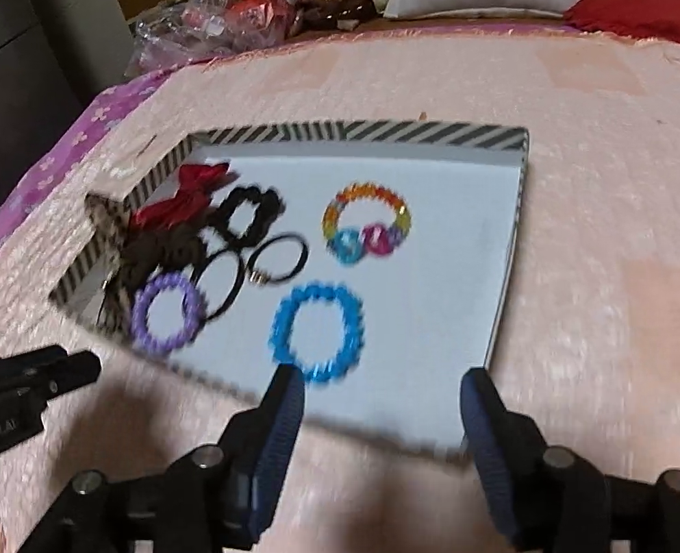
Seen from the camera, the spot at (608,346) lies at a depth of 7.1 inches.
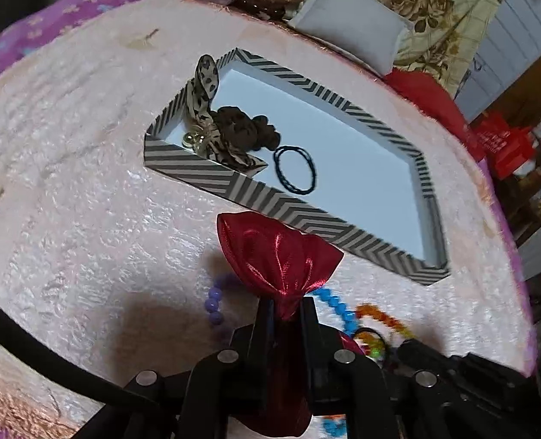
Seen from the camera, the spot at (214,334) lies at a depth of 6.4 inches.
